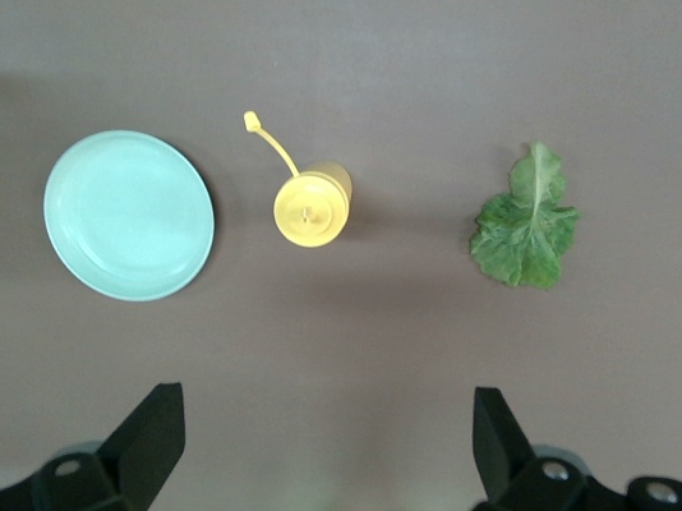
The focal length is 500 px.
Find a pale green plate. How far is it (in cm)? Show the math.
Location: (128, 205)
Opposite edges: (66, 152), (192, 278)
Apparent size = sqrt((192 - 66)**2 + (278 - 152)**2) = 178 px
True size ~ 20.1 cm
Depth = focal length * true size / apparent size = 500 * 20.1 / 178 = 56.5 cm
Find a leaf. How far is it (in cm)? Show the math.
Location: (522, 236)
Opposite edges: (505, 284), (551, 152)
Apparent size = sqrt((551 - 505)**2 + (284 - 152)**2) = 140 px
True size ~ 16.0 cm
Depth = focal length * true size / apparent size = 500 * 16.0 / 140 = 57.1 cm
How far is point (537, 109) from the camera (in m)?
0.55
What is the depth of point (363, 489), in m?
0.65
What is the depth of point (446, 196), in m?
0.57
